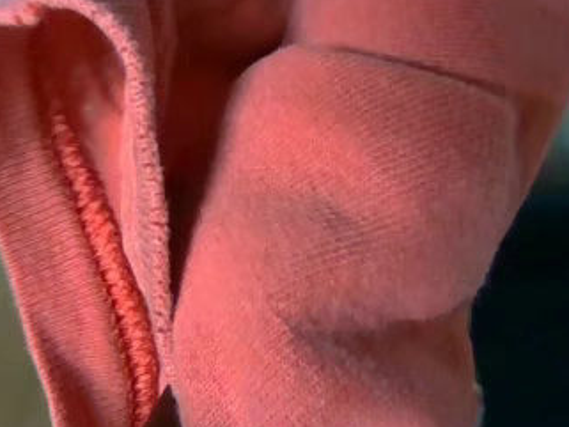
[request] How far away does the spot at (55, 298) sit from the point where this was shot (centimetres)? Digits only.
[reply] 11.5
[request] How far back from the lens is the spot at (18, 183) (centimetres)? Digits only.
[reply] 11.5
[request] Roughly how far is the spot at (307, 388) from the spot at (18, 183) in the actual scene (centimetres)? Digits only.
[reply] 7.6
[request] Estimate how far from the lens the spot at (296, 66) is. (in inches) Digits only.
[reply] 3.6
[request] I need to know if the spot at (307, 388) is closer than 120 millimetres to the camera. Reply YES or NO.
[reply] YES
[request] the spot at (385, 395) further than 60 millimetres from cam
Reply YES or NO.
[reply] YES
